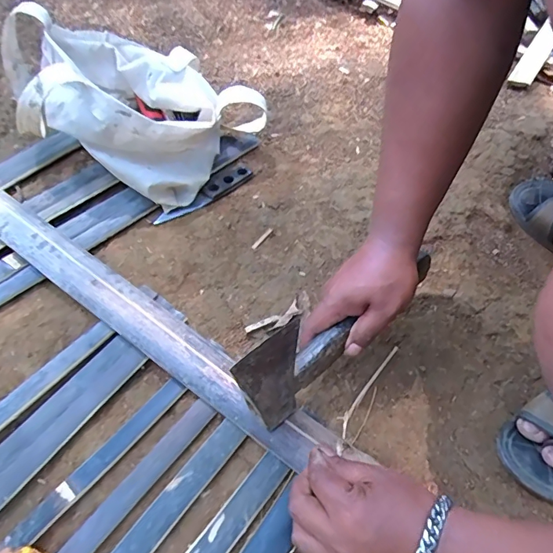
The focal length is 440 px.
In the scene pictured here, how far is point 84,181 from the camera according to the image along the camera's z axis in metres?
0.636

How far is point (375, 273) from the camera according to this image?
0.405 meters

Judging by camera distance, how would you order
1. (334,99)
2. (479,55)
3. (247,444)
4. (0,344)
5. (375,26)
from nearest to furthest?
(479,55), (247,444), (0,344), (334,99), (375,26)

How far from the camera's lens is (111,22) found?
0.900 m

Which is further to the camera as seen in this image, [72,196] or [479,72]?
[72,196]

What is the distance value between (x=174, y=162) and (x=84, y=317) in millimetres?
221

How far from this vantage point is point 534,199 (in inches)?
24.19

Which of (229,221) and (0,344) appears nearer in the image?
(0,344)

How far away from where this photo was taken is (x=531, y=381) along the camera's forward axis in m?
0.466

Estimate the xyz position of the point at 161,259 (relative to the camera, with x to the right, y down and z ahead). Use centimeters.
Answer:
(-14.1, -2.0, 57.4)

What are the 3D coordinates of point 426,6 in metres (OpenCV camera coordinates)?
(0.109, -0.193, 0.317)

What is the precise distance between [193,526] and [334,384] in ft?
0.626

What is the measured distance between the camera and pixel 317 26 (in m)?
0.879

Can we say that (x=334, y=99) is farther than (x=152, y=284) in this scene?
Yes

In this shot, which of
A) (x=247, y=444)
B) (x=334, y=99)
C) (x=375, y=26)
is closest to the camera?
(x=247, y=444)

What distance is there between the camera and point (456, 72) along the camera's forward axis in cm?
33.1

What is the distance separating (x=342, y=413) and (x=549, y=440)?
0.675ft

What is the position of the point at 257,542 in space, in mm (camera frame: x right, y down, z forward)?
(-15, 231, 378)

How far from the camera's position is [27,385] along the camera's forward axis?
18.26 inches

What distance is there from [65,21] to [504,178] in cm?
83.5

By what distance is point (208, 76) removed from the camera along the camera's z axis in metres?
0.797

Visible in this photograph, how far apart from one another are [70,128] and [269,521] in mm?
485

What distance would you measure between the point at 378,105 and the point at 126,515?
0.686 metres
